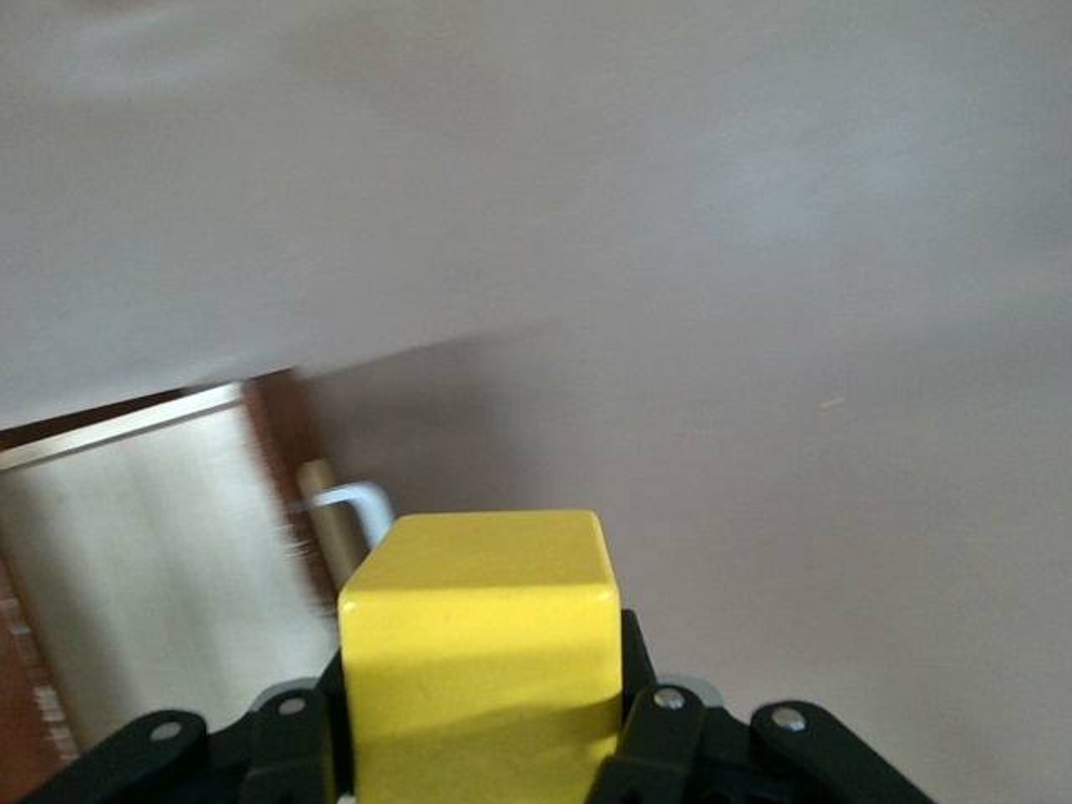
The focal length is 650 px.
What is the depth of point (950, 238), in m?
0.480
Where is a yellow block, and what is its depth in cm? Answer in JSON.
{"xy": [481, 618], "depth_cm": 11.6}
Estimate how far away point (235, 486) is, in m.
0.415
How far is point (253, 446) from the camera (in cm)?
34.7
